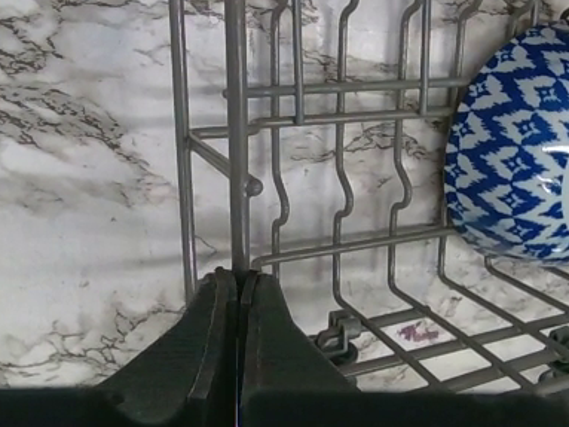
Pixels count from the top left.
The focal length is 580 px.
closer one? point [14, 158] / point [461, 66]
point [14, 158]

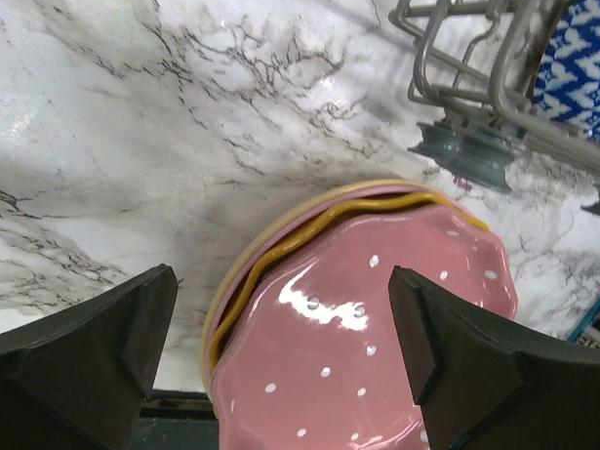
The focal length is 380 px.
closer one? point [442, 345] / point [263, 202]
point [442, 345]

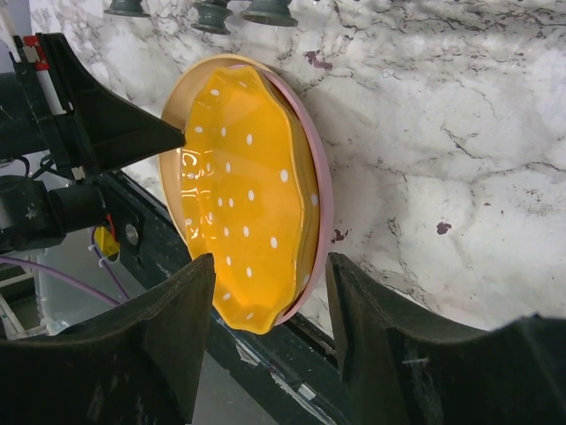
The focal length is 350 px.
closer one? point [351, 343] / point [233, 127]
point [351, 343]

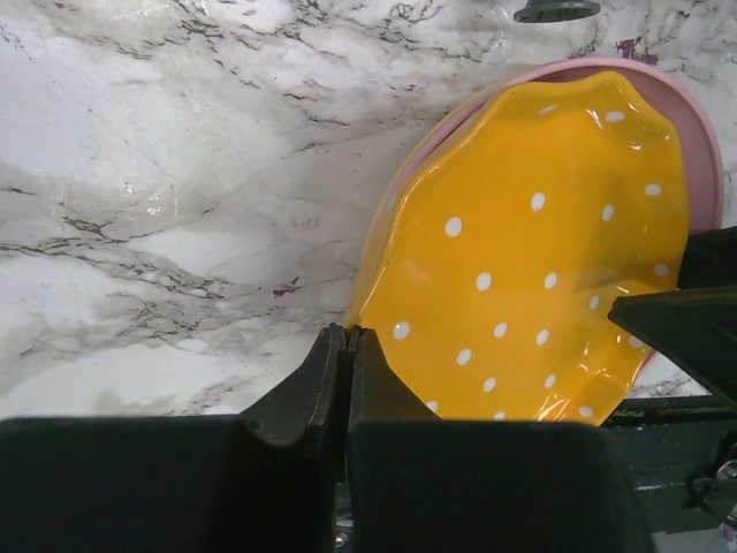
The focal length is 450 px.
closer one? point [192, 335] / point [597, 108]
point [597, 108]

